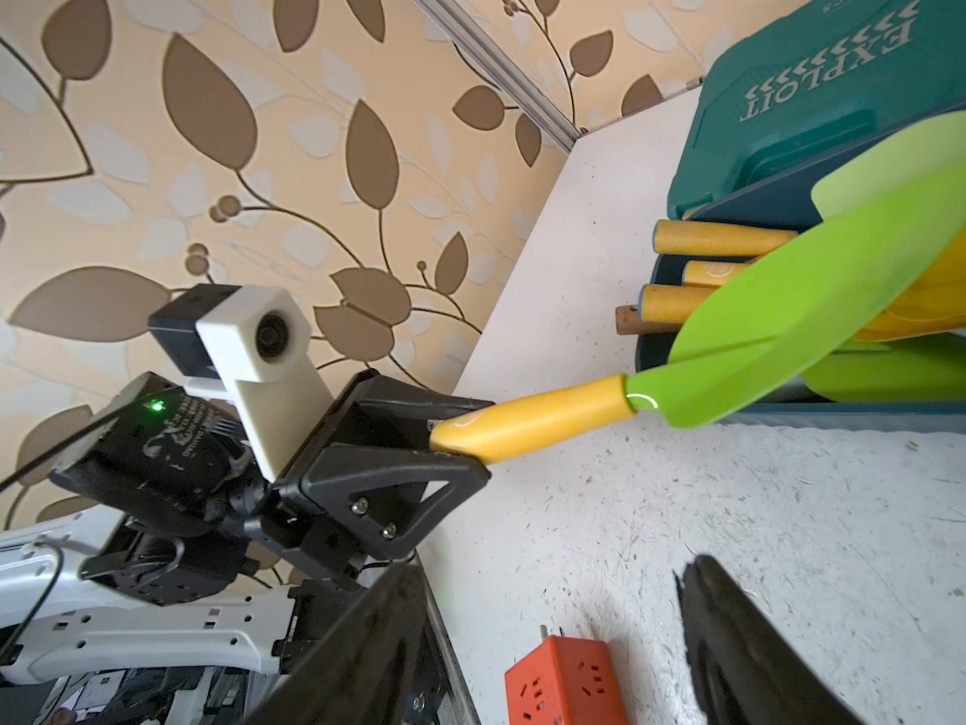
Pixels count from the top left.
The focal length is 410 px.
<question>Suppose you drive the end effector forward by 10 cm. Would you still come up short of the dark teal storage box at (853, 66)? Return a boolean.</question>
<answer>True</answer>
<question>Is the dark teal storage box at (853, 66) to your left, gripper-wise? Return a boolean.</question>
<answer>False</answer>
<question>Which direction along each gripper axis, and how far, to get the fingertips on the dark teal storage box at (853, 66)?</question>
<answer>20.9 cm right / 12.8 cm up / 26.8 cm forward</answer>
